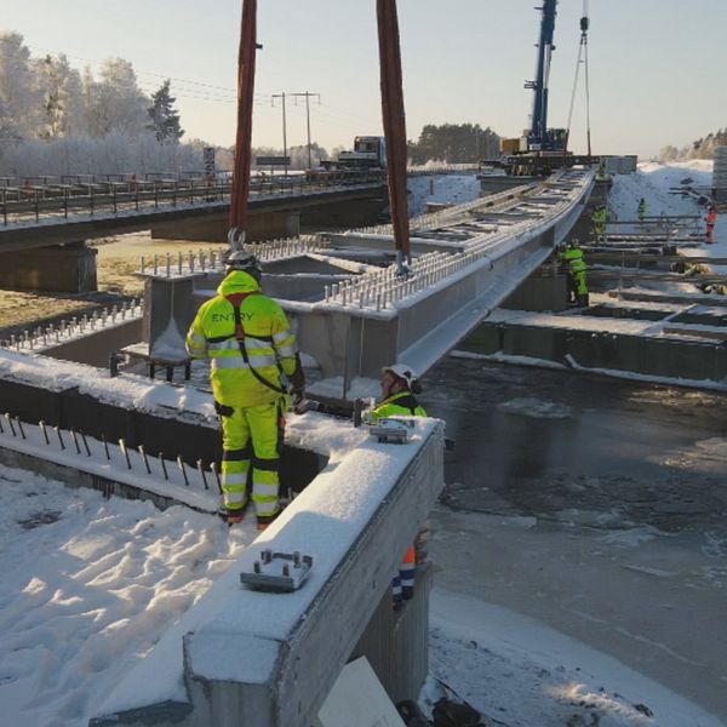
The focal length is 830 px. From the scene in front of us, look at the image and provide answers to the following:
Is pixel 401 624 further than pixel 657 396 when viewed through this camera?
No

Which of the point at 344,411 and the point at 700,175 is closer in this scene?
the point at 344,411

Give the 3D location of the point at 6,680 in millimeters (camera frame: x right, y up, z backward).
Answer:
(-1614, -1433, -3734)

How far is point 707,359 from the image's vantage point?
654 inches

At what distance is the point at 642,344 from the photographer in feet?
56.6

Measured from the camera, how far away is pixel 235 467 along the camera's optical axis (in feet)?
16.4

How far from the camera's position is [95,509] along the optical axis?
5527mm

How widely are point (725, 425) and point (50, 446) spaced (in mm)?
11788

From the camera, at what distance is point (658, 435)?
540 inches

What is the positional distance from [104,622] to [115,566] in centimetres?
58

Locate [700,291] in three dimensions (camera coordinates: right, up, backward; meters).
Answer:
(9.52, 2.03, -23.30)

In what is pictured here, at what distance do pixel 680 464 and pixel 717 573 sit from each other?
3.76 metres

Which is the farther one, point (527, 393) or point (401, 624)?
point (527, 393)

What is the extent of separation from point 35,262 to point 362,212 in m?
30.4

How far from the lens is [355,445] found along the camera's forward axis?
4.78m

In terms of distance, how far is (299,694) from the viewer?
8.96 feet

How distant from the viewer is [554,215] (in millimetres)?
20750

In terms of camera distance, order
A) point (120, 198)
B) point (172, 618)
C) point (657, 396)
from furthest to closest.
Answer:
point (120, 198)
point (657, 396)
point (172, 618)

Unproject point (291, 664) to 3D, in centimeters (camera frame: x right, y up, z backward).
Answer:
(-23, -96, -263)

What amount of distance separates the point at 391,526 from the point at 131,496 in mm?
2388

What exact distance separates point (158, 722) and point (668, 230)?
41.7m

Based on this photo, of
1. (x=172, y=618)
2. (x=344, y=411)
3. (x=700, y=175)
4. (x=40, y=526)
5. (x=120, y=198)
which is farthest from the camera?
(x=700, y=175)

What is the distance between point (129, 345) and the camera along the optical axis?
10.4 metres
